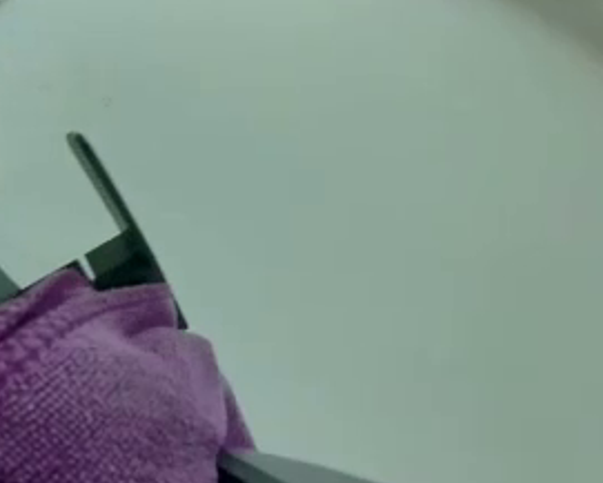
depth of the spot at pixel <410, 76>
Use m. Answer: ~0.431m
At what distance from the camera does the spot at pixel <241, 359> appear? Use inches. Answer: ~7.2in
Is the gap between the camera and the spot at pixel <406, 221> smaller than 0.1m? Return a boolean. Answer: false
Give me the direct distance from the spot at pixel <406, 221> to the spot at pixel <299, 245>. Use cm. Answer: ~8.9cm
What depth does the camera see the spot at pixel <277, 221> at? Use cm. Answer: ~24.9cm
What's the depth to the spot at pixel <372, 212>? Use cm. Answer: ~27.0cm
